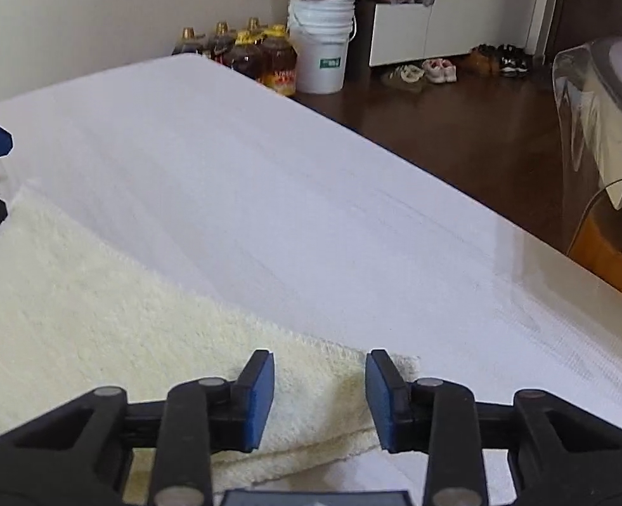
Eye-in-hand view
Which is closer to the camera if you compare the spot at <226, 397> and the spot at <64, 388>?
The spot at <226, 397>.

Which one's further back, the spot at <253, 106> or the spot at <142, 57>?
The spot at <142, 57>.

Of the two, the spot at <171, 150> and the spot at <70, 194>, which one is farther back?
The spot at <171, 150>.

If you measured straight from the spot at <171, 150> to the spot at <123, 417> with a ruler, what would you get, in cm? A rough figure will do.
About 28cm.

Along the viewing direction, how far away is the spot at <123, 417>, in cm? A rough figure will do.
About 8cm.

